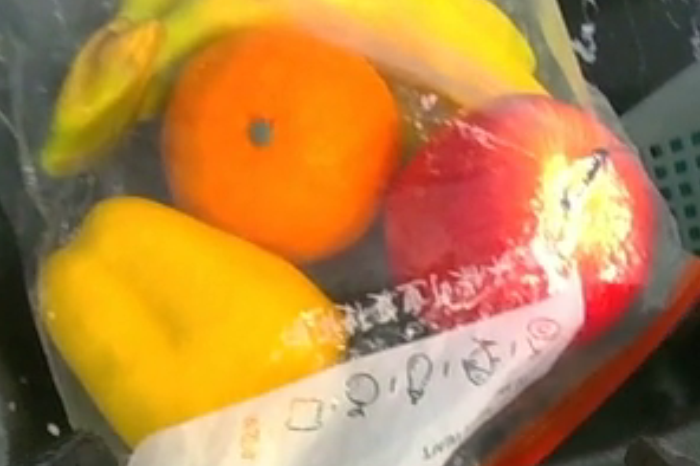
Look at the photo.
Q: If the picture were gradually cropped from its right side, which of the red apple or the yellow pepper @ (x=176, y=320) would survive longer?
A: the yellow pepper
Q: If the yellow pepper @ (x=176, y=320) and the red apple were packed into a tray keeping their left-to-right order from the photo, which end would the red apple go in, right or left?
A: right
